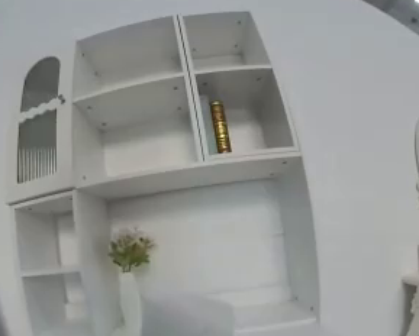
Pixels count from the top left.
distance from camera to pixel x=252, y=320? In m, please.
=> The distance between the lens and pixel x=252, y=320 is 0.560m.
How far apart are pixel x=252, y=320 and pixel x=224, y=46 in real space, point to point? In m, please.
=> Going straight from pixel x=252, y=320 to pixel x=224, y=46 covers 1.083m.
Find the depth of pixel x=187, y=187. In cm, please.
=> The depth of pixel x=187, y=187 is 82.5cm.
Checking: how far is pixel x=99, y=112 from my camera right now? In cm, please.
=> In camera coordinates, pixel x=99, y=112 has a depth of 79.3cm.
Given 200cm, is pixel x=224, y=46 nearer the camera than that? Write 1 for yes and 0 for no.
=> 1
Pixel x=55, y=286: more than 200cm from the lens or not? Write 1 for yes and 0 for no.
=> 0
